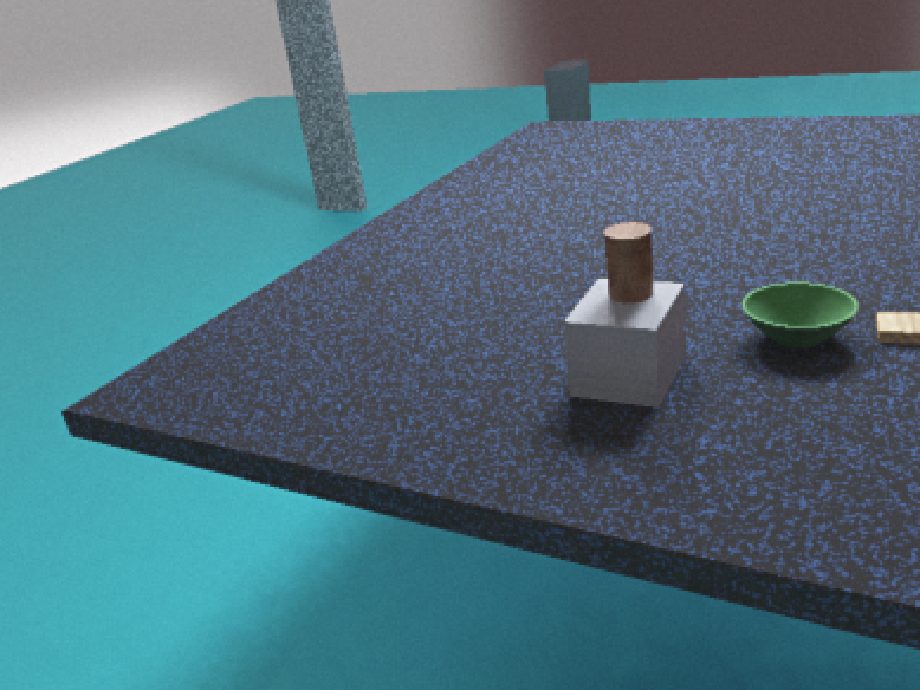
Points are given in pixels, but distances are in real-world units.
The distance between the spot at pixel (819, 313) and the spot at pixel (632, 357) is 8.0 in.
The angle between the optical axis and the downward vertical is 64 deg.
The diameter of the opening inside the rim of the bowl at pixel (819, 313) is 3.4 in.
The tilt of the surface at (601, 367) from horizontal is 90 deg.
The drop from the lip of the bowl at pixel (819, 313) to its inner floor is 1.2 in.
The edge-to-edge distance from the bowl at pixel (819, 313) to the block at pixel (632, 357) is 2.0 in.
